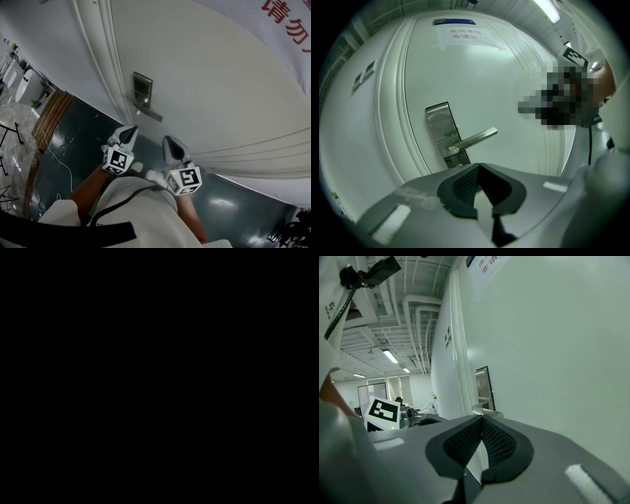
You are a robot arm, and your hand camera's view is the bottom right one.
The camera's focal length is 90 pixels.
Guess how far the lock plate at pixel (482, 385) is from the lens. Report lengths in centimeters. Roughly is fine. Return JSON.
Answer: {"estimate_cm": 29}
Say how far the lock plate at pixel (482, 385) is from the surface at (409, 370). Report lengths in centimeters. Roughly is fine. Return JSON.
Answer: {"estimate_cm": 450}
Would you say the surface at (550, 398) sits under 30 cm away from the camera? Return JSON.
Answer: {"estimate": true}
